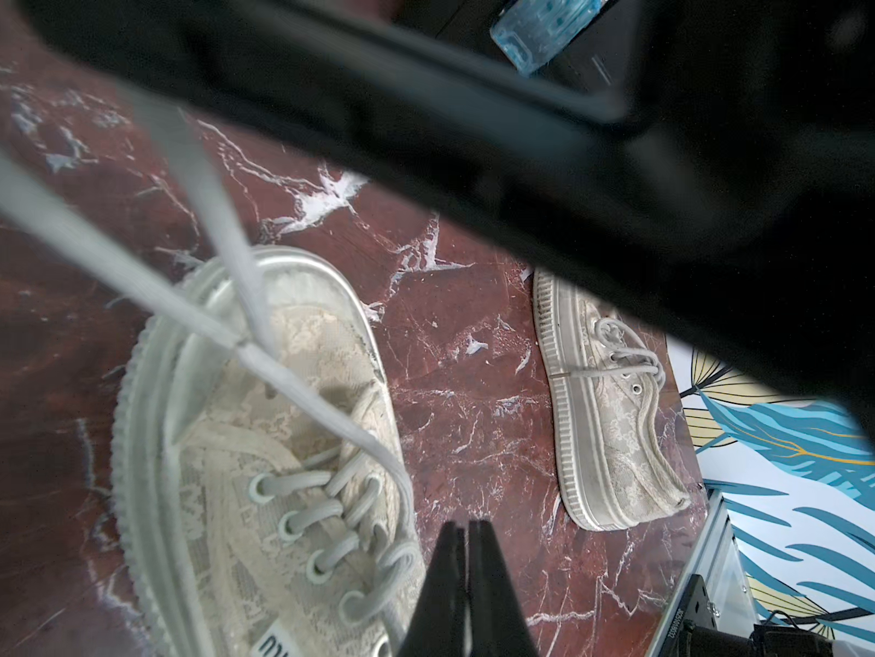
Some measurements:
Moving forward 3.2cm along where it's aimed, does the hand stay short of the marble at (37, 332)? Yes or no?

yes

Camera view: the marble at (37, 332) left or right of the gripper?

left

